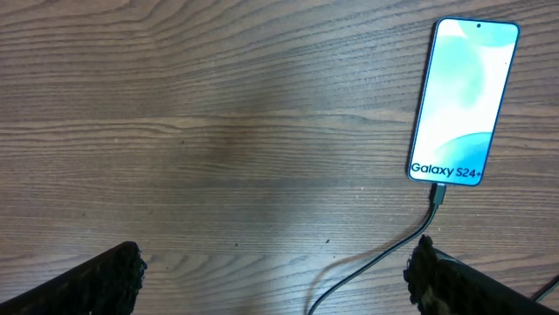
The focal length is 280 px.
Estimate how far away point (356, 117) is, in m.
0.292
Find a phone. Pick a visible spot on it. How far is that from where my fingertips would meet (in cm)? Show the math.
Where the fingertips would meet: pixel (277, 258), depth ≈ 9.5 cm
Phone: pixel (474, 43), depth ≈ 26.3 cm
Forward = object depth - fingertip depth = 26.3 - 9.5 = 16.8 cm
Right of the fingertips ≈ 18.3 cm
Down from the fingertips ≈ -14.1 cm
Straight-line distance = √(forward² + right² + down²) = √(16.8² + 18.3² + (-14.1)²) = 28.6 cm
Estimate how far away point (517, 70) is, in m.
0.274
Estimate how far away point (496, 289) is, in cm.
6.5
